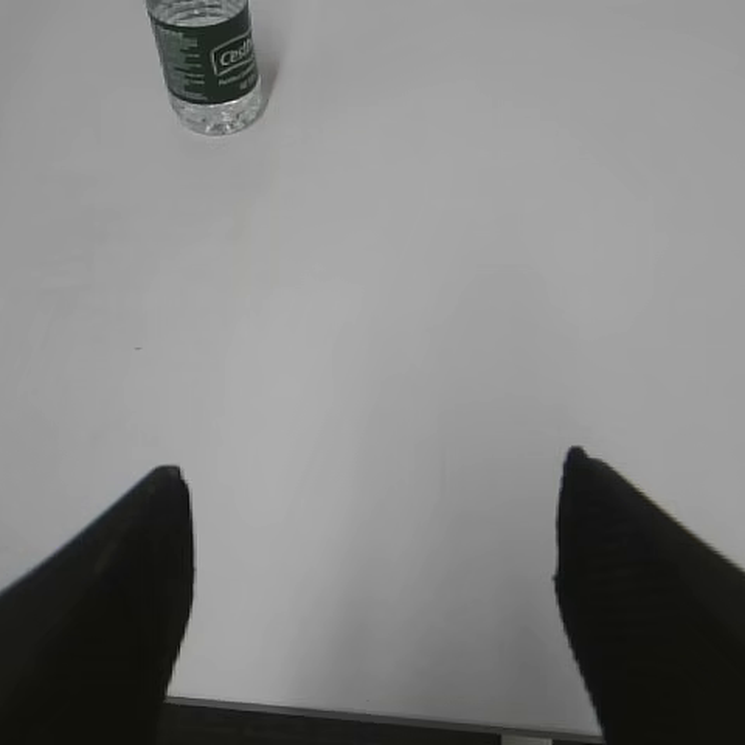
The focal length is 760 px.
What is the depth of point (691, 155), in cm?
50.7
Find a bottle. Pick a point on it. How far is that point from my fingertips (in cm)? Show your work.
Where the fingertips would meet: pixel (375, 504), depth ≈ 12.1 cm
Bottle: pixel (207, 61), depth ≈ 46.3 cm
Forward = object depth - fingertip depth = 46.3 - 12.1 = 34.2 cm
Right of the fingertips ≈ -10.5 cm
Down from the fingertips ≈ -19.7 cm
Straight-line distance = √(forward² + right² + down²) = √(34.2² + (-10.5)² + (-19.7)²) = 40.8 cm
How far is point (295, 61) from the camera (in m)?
0.558
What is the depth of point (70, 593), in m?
0.082
